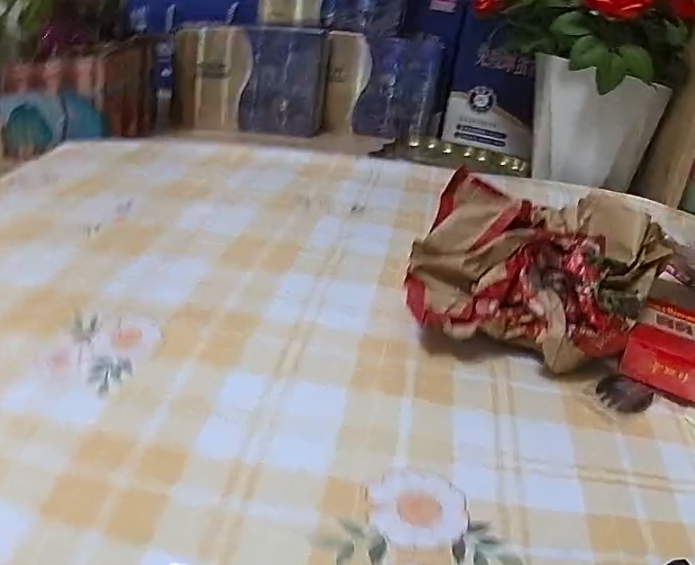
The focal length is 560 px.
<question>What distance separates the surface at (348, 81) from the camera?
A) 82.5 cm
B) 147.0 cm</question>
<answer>A</answer>
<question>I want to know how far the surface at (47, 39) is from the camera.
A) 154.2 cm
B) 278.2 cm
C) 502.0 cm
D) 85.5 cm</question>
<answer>D</answer>
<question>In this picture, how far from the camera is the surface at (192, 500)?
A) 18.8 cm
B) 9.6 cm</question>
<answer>A</answer>
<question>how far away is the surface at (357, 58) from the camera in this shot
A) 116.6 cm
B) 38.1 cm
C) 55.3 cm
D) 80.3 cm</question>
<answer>D</answer>
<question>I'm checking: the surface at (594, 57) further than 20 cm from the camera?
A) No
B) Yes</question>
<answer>B</answer>
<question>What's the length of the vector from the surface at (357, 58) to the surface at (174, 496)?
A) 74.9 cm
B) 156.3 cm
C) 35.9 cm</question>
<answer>A</answer>
